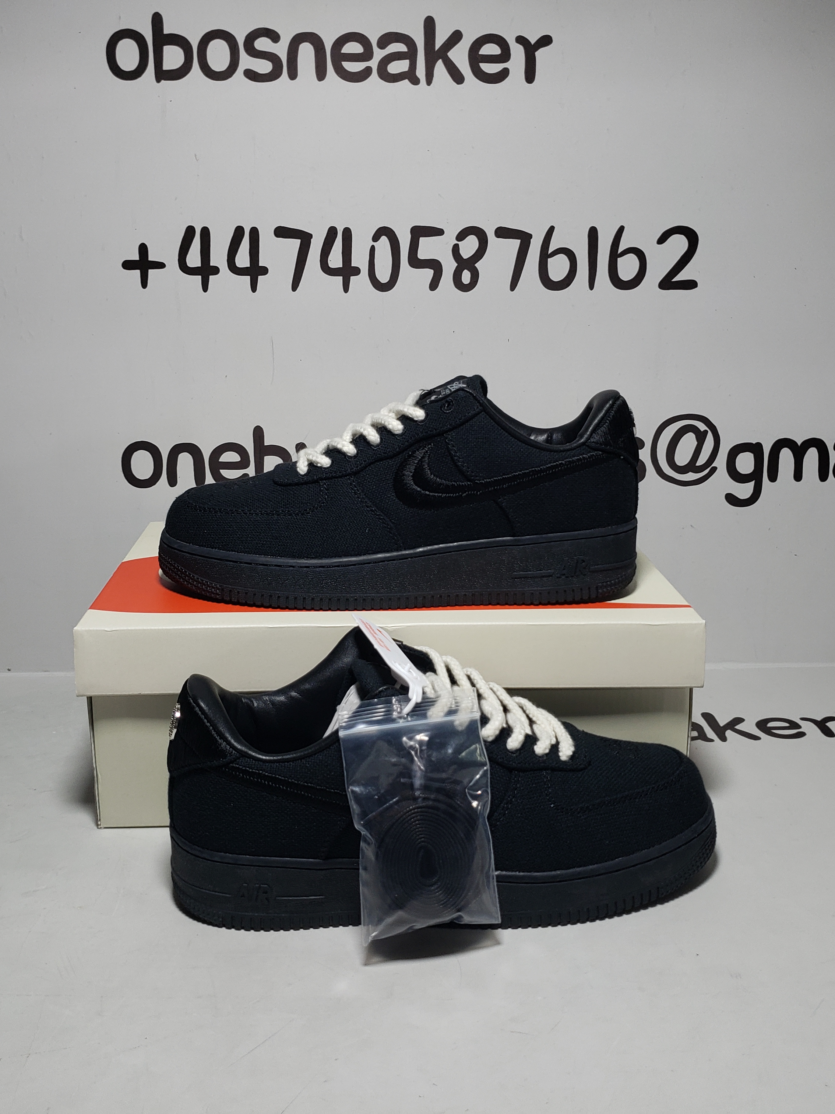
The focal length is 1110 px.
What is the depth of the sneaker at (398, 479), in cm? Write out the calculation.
Opposite edges: (171, 503), (637, 485)
Actual size across the line of sight ≈ 28.2 cm
Size in pixels = √((637 − 171)² + (503 − 485)²) = 466 px
Depth = focal length × actual size ÷ size in pixels = 1110 × 28.2 ÷ 466 = 67.2 cm
